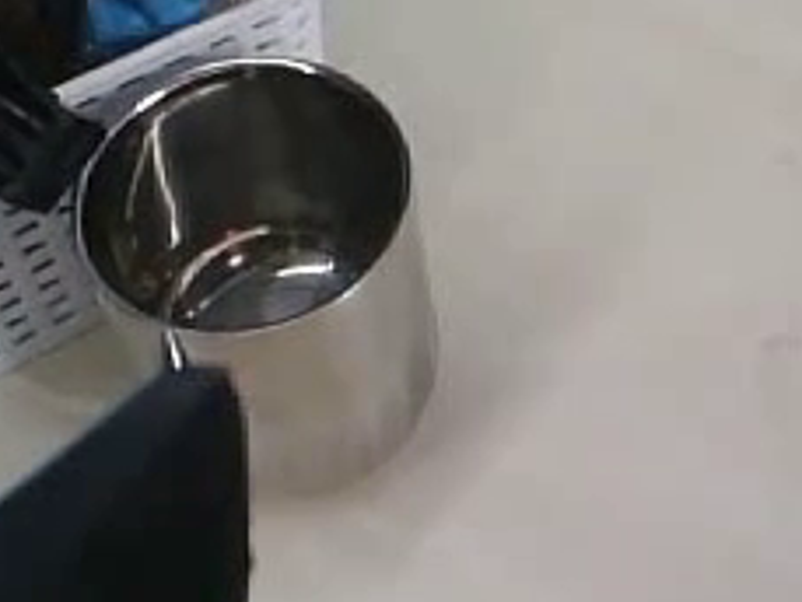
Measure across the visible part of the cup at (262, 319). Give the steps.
True span ≈ 9.7 cm
Edge pixels: (222, 63), (289, 492)
Span in pixels = √((289 - 222)² + (492 - 63)²) = 434 px
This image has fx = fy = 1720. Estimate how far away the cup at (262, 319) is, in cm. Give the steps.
Distance from the camera = focal length × true span / span in pixels = 1720 × 9.7 / 434 = 38.4 cm
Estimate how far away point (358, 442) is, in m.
0.38
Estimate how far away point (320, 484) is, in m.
0.39
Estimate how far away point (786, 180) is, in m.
0.44
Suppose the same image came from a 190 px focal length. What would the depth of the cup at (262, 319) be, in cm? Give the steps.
Distance from the camera = focal length × true span / span in pixels = 190 × 9.7 / 434 = 4.2 cm
